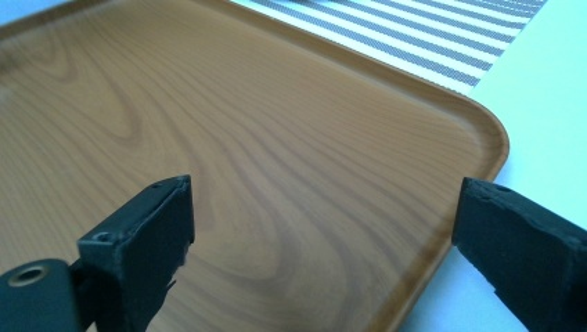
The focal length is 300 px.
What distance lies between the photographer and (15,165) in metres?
0.17

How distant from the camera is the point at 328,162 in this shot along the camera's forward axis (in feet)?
0.53

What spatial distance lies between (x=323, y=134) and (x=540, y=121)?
0.13 meters

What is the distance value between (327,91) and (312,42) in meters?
0.05

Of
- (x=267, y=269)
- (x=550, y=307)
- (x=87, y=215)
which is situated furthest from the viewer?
(x=87, y=215)

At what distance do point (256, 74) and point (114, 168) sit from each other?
0.11 metres

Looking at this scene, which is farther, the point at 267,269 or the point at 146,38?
the point at 146,38

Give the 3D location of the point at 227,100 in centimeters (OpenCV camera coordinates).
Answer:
(-4.3, -4.3, 20.0)

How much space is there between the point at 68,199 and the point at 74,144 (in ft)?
0.14

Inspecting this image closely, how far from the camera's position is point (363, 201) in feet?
0.48

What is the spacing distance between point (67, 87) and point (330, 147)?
200 millimetres

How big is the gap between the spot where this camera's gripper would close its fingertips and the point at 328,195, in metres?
0.04

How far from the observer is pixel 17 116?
7.98 inches

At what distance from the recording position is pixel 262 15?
0.25 m

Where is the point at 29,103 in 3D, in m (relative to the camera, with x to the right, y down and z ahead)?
(-0.187, -0.044, 0.212)

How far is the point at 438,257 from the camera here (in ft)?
0.40

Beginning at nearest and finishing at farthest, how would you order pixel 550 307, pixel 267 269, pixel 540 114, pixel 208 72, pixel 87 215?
pixel 550 307 → pixel 267 269 → pixel 87 215 → pixel 540 114 → pixel 208 72

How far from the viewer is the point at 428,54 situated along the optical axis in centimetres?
22.6

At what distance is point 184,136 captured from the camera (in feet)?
0.59

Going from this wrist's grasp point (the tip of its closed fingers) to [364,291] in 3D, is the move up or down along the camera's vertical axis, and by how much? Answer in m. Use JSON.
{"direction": "down", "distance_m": 0.044}

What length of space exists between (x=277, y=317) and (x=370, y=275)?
41 millimetres

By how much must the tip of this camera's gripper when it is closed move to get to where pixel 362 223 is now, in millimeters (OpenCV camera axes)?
(23, 20, 27)

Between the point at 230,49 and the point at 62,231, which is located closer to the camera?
the point at 62,231

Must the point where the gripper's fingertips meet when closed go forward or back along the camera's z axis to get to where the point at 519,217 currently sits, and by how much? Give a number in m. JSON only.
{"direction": "back", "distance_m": 0.045}

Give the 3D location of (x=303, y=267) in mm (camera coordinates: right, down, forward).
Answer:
(5, 43, 128)

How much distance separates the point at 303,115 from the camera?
186mm

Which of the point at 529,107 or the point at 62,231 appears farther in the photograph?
the point at 529,107
